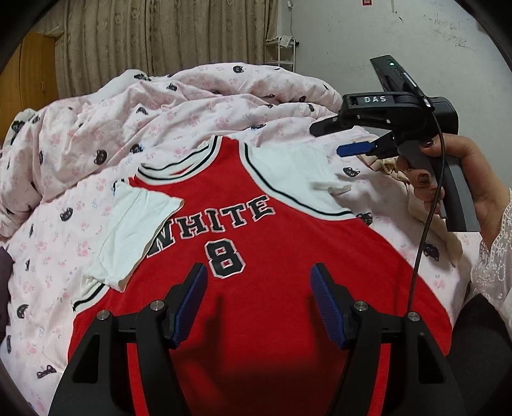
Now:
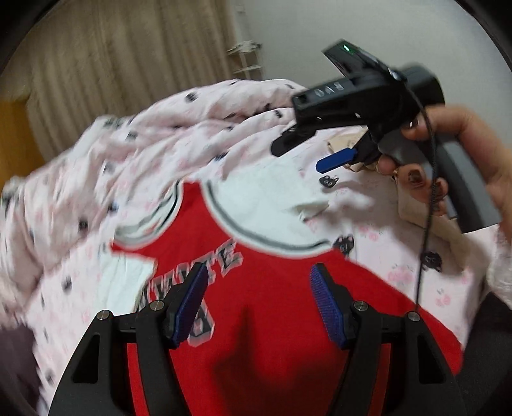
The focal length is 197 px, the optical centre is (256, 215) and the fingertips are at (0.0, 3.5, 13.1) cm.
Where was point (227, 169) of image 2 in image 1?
[262, 139]
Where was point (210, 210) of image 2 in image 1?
[246, 166]
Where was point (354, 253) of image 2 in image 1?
[372, 227]
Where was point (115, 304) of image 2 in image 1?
[127, 236]
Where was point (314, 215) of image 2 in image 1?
[339, 193]
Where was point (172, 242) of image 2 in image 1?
[202, 187]
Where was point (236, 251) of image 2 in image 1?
[268, 206]
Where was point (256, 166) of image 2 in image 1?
[287, 144]
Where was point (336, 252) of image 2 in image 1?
[359, 221]
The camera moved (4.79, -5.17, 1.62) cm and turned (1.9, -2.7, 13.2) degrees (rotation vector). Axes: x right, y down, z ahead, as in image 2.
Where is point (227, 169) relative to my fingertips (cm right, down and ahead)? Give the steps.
Same point in image 1: (262, 139)
Lens distortion: small
With the camera's turn undone = (262, 139) rotated by (-1.9, 2.7, -13.2) degrees = (255, 146)
Shift in x = 255 - 227 = 28 px
Pixels from centre = 255 - 256 = -1 px
Depth = (focal length × move right - pixels from centre × move ahead) / shift = (197 × 4.79 - (-1) × 1.62) / 28 = (943.63 - (-1.62)) / 28 = 945.25 / 28 = 33.8 cm
Right of the camera ≈ -5.2 cm
Down from the camera ≈ -8.2 cm
Offset = (right, down, depth) - fingertips = (-5.2, -8.2, 33.8) - (0.0, 3.5, 13.1) = (-5.2, -11.7, 20.7) cm
Between the fingers? no
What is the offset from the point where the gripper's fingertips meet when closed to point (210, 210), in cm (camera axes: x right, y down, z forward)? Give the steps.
Same point in image 1: (246, 166)
Lens distortion: small
With the camera's turn undone = (246, 166) rotated by (-1.9, 2.7, -13.2) degrees = (245, 175)
Shift in x = 245 - 210 = 35 px
Pixels from centre = 245 - 256 = -11 px
Depth = (focal length × move right - pixels from centre × move ahead) / shift = (197 × 4.79 - (-11) × 1.62) / 35 = (943.63 - (-17.82)) / 35 = 961.45 / 35 = 27.5 cm
Right of the camera ≈ -6.6 cm
Down from the camera ≈ -0.8 cm
Offset = (right, down, depth) - fingertips = (-6.6, -0.8, 27.5) - (0.0, 3.5, 13.1) = (-6.6, -4.3, 14.4) cm
Between the fingers? no
